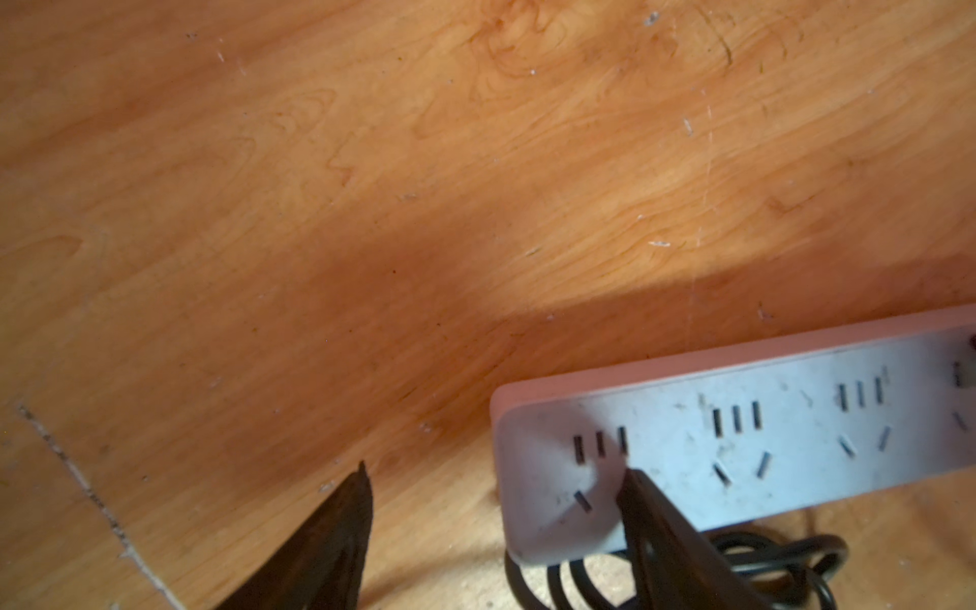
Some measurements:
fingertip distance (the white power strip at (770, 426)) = 8.2 cm.
